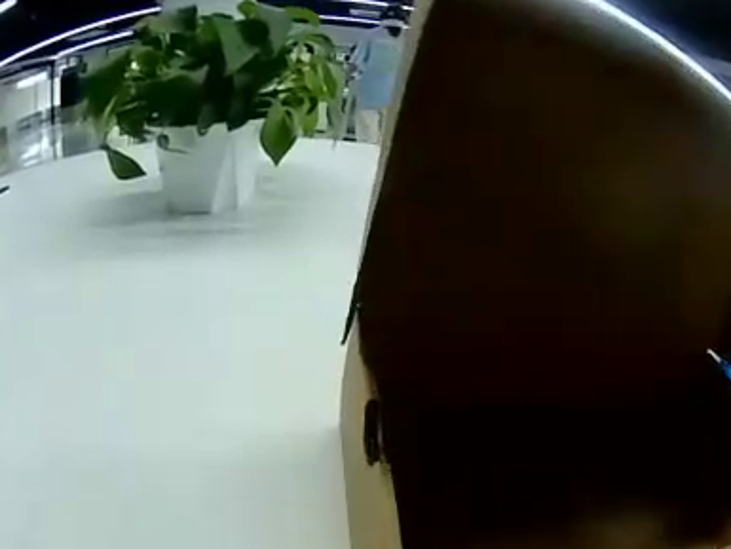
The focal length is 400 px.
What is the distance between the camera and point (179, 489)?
185 mm

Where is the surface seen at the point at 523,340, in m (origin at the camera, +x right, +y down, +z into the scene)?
(0.090, 0.035, 0.215)

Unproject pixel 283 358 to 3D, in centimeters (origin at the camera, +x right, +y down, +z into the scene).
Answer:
(-6.2, 6.1, 29.1)

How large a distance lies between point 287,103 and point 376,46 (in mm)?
2361

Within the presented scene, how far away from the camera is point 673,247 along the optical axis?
187 mm

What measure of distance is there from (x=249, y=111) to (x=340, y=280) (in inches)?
9.45

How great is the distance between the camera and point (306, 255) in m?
0.436

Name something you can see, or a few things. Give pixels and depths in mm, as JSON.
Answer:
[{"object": "brown cardboard shoe box", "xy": [570, 310], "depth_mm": 208}, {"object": "potted plant", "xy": [219, 80], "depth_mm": 387}]

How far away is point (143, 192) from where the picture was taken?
593 mm

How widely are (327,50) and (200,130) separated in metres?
0.226

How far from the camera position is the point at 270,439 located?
22.5cm

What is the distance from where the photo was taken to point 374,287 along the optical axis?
0.195 metres

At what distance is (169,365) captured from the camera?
26.9cm

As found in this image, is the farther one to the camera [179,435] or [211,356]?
[211,356]

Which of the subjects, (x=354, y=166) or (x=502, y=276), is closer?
(x=502, y=276)

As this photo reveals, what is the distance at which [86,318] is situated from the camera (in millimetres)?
307

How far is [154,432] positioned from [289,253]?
0.255m

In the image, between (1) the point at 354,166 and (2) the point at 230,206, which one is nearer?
(2) the point at 230,206
